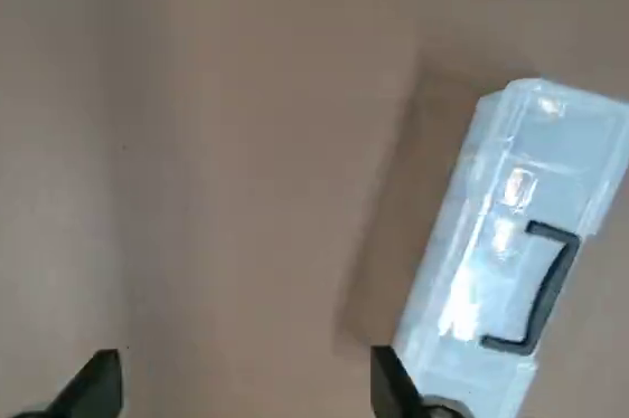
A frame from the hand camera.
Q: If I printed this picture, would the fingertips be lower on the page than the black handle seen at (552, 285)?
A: yes
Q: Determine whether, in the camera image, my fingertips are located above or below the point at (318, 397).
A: above
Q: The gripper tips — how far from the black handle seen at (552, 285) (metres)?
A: 0.360
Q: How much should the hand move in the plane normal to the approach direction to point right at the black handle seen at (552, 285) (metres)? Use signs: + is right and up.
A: (0.265, -0.054)
